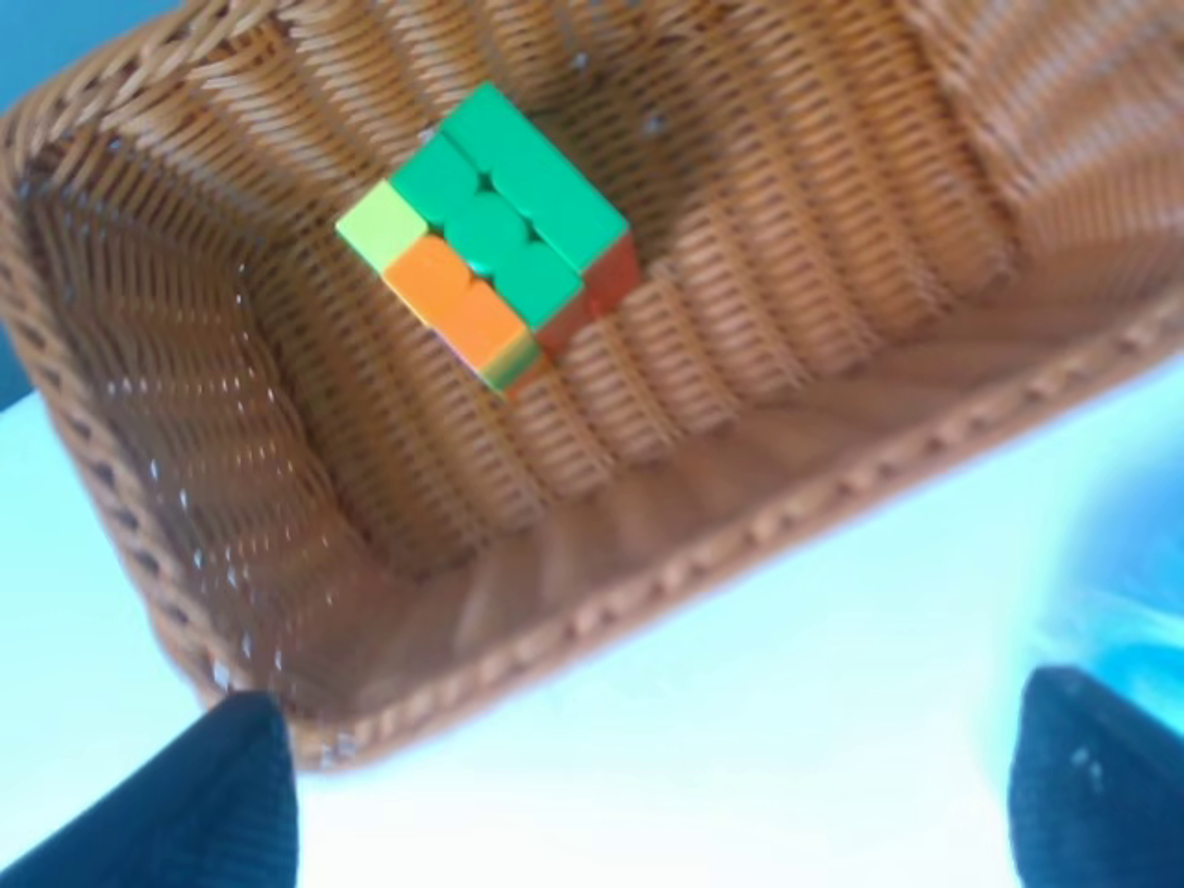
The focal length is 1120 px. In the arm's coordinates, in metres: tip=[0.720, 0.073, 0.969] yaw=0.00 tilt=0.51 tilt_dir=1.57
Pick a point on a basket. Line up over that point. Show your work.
Basket: pixel (907, 211)
Spot straight below the gripper: (617, 651)
Offset right in the picture: about 0.094 m
Offset up in the picture: about 0.128 m
Picture right, in the arm's axes = (cos(yaw), sin(yaw)) = (cos(0.00), sin(0.00)) = (1.000, 0.000)
Picture up, in the arm's axes = (-sin(yaw), cos(yaw)) = (0.000, 1.000)
Move = offset right * picture right + offset up * picture up = 0.094 * (1.000, 0.000) + 0.128 * (0.000, 1.000) = (0.094, 0.128) m
Goal = tip + move = (0.720, 0.073) + (0.094, 0.128) = (0.814, 0.201) m
Length of the move = sqrt(0.094^2 + 0.128^2) = 0.159 m
Already lined up (within 0.02 m)? 0.159 >= 0.02, so no
